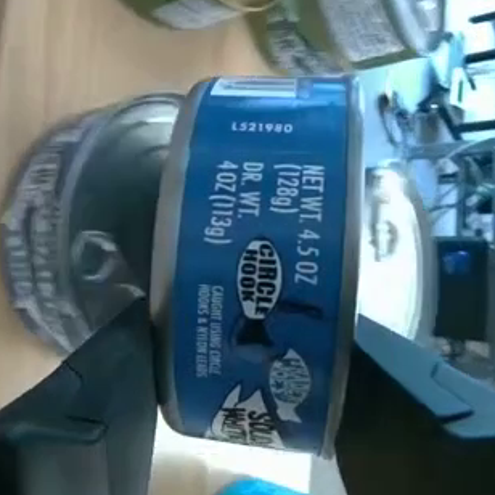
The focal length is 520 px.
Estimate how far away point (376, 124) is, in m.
2.595
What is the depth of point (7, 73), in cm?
14.8
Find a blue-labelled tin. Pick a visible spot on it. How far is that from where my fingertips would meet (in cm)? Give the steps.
Where the fingertips would meet: at (247, 321), depth ≈ 10.9 cm
Blue-labelled tin: at (261, 182), depth ≈ 8.4 cm
Forward = object depth - fingertip depth = 8.4 - 10.9 = -2.5 cm
Right of the fingertips ≈ 0.0 cm
Down from the fingertips ≈ -2.7 cm
Distance = √(forward² + right² + down²) = √((-2.5)² + 0.0² + (-2.7)²) = 3.7 cm
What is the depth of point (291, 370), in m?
0.083
